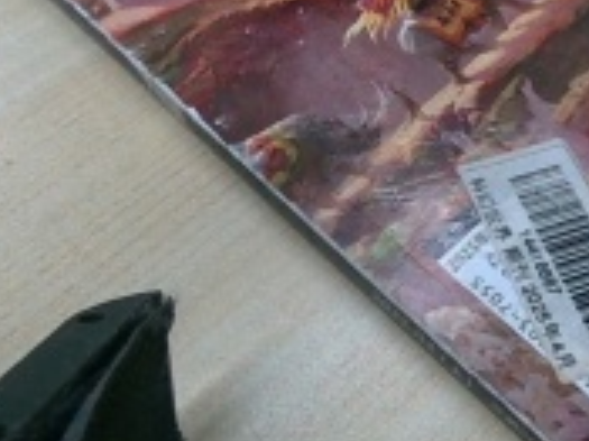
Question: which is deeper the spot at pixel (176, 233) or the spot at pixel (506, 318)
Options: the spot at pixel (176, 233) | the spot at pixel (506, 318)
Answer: the spot at pixel (176, 233)

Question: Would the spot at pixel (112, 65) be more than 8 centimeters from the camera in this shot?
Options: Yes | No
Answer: Yes

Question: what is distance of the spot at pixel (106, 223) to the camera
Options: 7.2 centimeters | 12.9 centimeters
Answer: 12.9 centimeters

